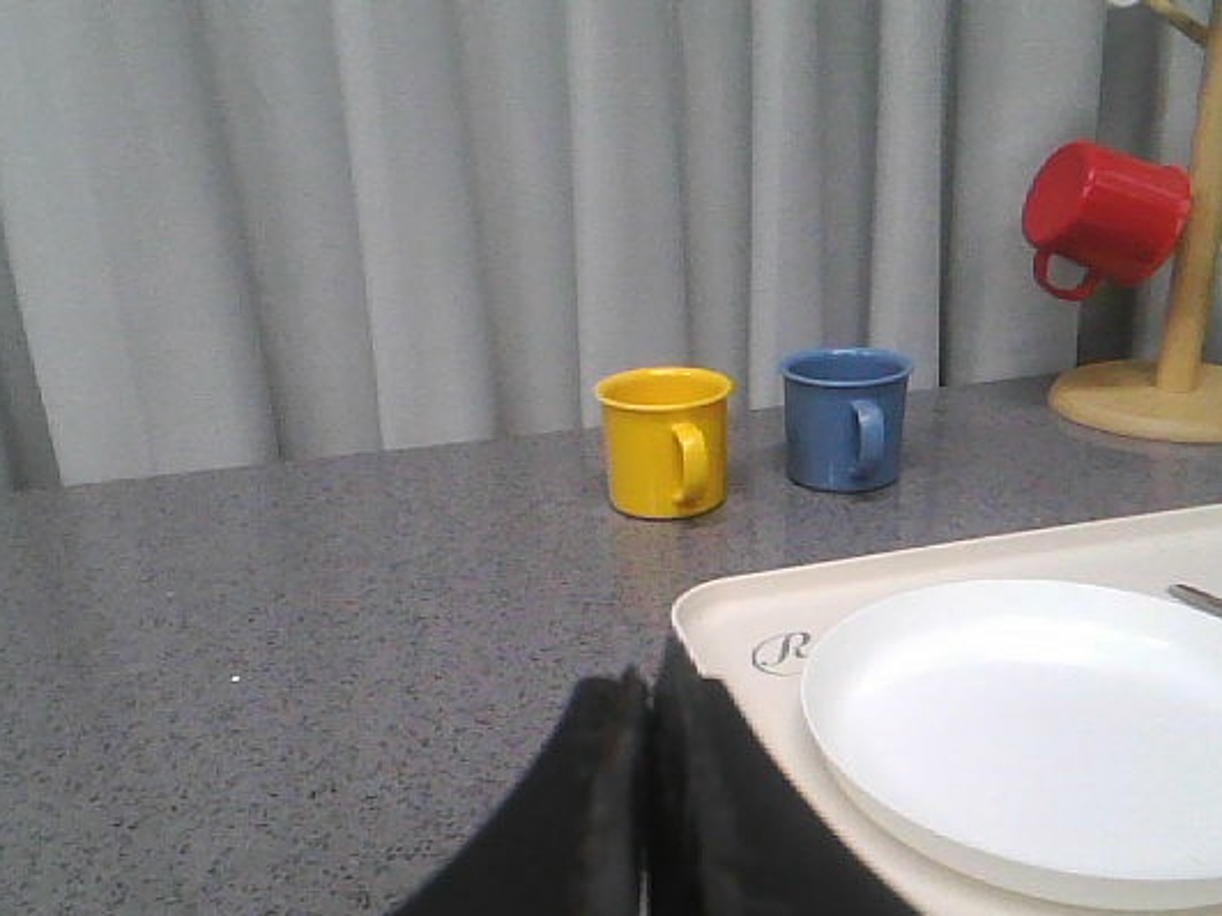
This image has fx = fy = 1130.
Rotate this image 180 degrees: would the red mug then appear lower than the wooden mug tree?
yes
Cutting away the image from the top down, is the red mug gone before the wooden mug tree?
yes
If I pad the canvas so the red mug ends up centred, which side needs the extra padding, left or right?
right
